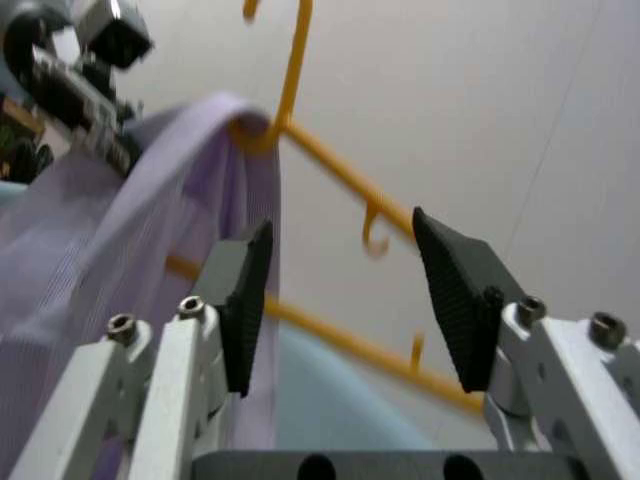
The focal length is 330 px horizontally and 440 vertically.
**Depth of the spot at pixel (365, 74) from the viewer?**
Approximately 43.5 in.

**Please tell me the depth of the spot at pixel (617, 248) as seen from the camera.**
Approximately 24.2 in.

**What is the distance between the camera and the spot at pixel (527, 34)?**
Approximately 32.7 in.

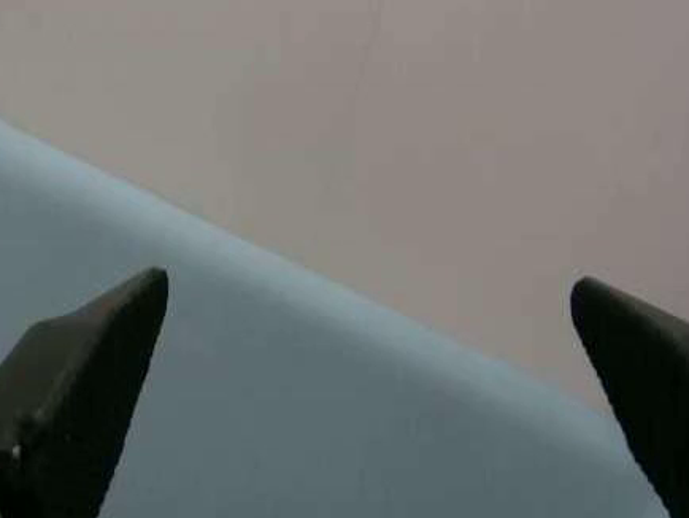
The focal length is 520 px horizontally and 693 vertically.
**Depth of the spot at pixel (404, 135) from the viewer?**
Approximately 30.2 in.

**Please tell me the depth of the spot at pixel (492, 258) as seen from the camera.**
Approximately 31.3 in.

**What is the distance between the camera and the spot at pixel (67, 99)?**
Approximately 27.6 in.

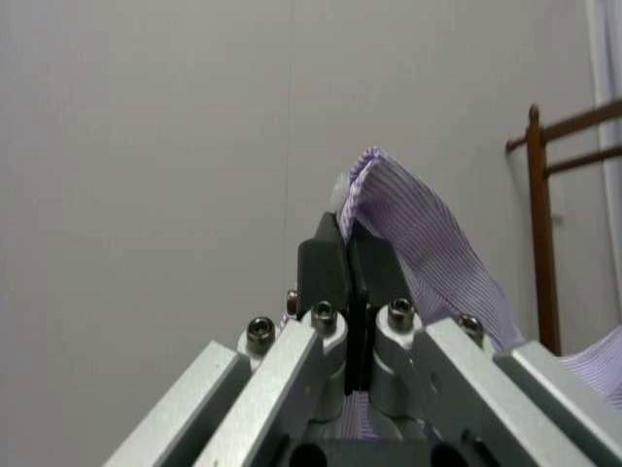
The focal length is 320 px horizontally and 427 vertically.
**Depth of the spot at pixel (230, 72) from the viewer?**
Approximately 27.9 in.

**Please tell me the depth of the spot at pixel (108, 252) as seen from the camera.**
Approximately 23.5 in.

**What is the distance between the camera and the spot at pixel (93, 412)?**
Approximately 22.1 in.

